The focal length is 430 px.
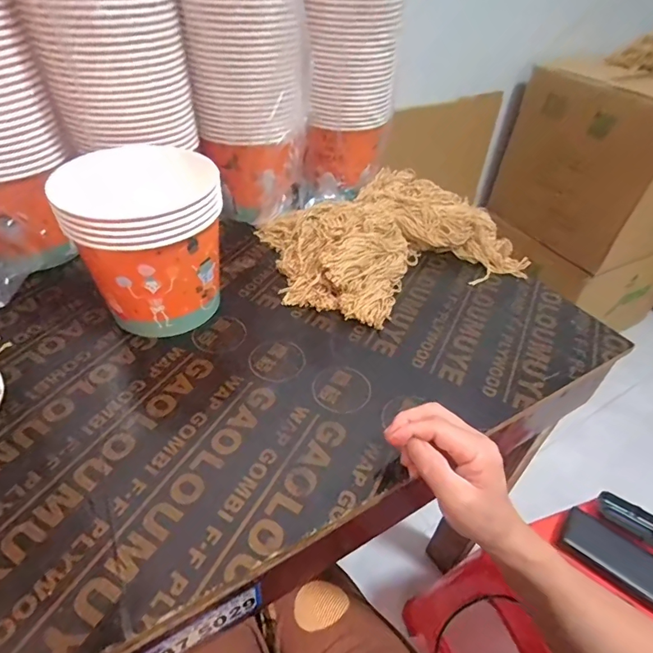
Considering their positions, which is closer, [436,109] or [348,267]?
[348,267]

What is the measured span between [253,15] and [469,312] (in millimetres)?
450

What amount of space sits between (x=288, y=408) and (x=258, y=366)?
0.223 feet

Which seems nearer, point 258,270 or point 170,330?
point 170,330

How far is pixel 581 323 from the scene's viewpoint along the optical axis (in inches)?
21.81

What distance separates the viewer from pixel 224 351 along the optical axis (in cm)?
49.7

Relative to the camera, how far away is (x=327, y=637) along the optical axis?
1.563 feet

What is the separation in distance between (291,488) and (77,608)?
0.568 feet

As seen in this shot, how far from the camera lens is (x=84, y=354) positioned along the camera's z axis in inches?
18.98

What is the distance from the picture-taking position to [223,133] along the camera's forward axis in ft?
1.904

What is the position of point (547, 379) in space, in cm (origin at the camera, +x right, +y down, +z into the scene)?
(25.1, 6.0, 48.4)

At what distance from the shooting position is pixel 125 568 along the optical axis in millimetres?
322

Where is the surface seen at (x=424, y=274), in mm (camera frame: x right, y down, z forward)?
(143, -75, 620)

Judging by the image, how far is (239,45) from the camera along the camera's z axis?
0.521 m

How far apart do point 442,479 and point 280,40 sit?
531 millimetres

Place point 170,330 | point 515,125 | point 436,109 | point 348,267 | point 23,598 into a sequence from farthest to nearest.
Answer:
1. point 436,109
2. point 515,125
3. point 348,267
4. point 170,330
5. point 23,598

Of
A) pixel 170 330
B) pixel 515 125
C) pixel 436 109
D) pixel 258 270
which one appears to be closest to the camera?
pixel 170 330

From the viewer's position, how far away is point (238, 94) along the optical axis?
55.2cm

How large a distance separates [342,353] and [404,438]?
159 millimetres

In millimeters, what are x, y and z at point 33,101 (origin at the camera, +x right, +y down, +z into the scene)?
(-336, -258, 489)

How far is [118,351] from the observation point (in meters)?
0.488

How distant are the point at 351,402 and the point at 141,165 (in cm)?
33.8
